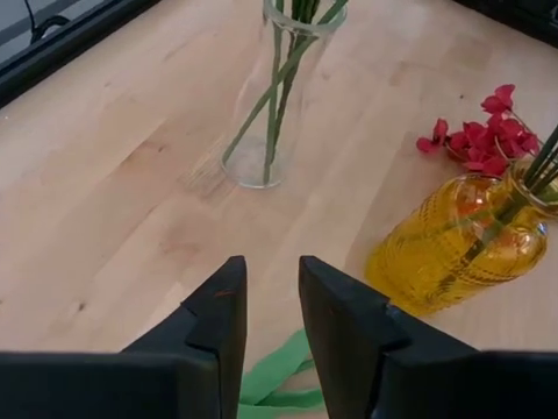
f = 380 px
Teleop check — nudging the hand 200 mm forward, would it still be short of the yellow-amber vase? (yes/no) No.
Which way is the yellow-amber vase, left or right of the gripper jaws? Measured against the claw, the yellow-amber vase lies right.
